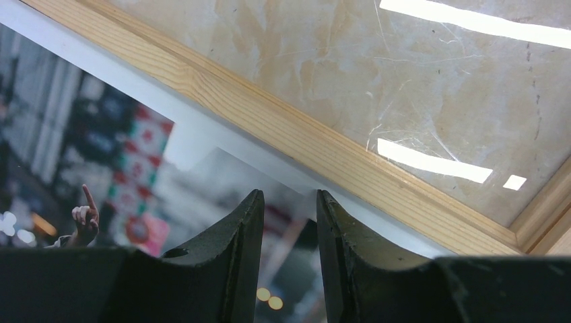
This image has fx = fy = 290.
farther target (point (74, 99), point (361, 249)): point (74, 99)
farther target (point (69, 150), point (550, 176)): point (69, 150)
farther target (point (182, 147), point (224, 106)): point (182, 147)
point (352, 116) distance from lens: 0.147 meters
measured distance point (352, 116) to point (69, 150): 0.170 meters
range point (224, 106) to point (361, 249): 0.095 meters
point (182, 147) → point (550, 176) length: 0.185 meters
